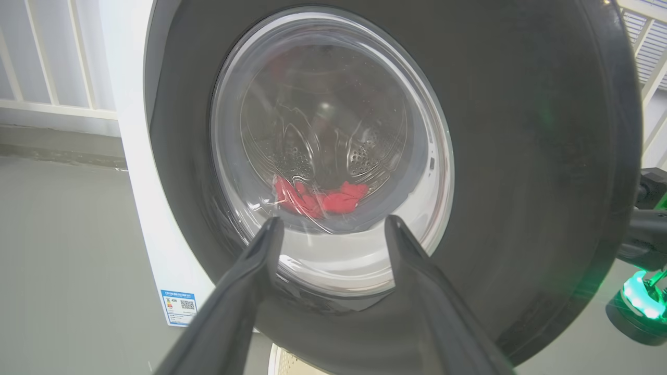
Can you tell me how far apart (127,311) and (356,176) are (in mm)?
637

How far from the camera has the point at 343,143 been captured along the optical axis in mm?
433

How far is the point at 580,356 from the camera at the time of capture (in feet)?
2.166

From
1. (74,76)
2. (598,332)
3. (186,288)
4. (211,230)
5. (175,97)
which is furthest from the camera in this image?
(74,76)

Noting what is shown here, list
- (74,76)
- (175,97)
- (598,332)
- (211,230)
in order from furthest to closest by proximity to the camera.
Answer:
(74,76)
(598,332)
(211,230)
(175,97)

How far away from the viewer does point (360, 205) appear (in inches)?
18.70

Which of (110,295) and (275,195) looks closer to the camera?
(275,195)

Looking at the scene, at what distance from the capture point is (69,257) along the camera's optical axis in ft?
2.307

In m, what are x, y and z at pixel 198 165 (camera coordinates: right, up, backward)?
(-0.196, 0.053, -0.362)

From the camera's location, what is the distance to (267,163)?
1.449 feet

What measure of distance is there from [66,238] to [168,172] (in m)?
0.766

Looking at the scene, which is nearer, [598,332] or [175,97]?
[175,97]

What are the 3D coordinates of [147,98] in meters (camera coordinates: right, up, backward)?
(-0.234, 0.129, -0.307)

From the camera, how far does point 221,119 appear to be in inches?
14.04

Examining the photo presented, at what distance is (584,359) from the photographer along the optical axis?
0.650 metres

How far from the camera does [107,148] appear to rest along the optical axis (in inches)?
45.70

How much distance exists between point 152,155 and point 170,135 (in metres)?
0.049

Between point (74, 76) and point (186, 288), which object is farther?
point (74, 76)

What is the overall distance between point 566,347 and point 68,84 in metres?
2.084

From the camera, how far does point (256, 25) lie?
0.922ft

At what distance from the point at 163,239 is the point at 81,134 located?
4.320 ft

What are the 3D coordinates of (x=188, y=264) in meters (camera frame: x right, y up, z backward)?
(-0.275, -0.118, -0.472)

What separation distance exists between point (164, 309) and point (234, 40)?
1.778 ft
